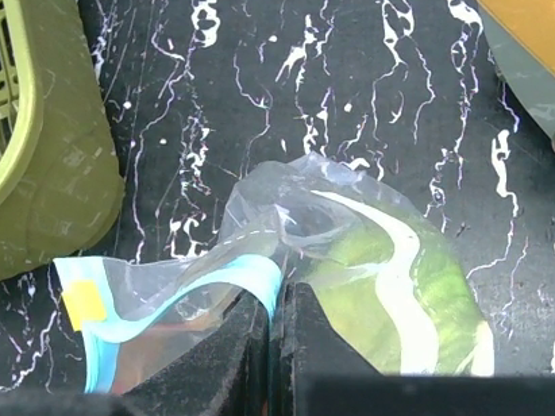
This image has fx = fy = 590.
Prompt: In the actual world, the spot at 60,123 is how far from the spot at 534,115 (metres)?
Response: Just about 0.314 m.

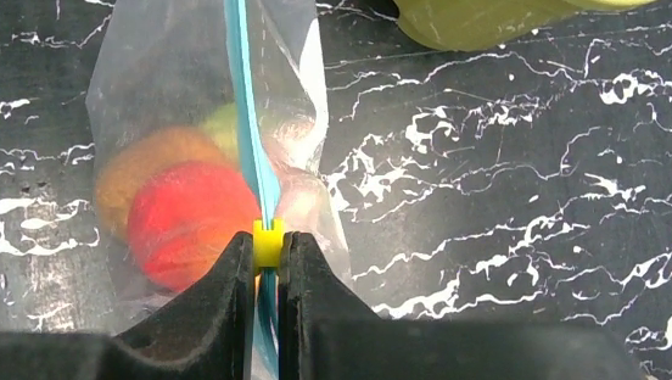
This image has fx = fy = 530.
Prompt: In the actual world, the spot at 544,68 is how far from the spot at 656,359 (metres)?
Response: Just about 0.269 m.

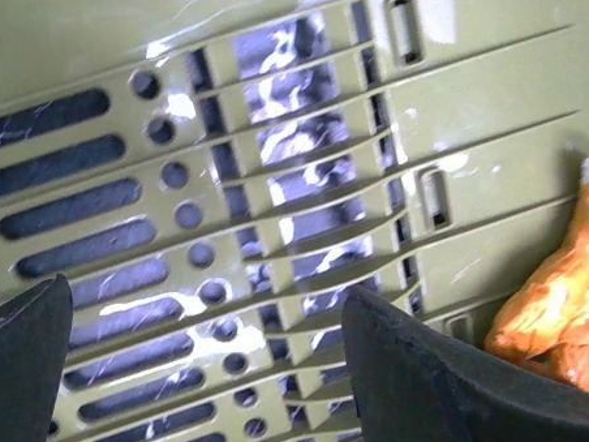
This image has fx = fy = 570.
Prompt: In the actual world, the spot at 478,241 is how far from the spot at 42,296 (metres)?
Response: Just about 0.174 m.

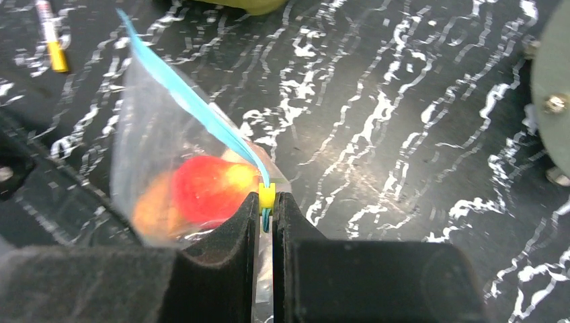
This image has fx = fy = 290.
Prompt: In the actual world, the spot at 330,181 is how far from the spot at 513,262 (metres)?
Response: Just about 0.240 m.

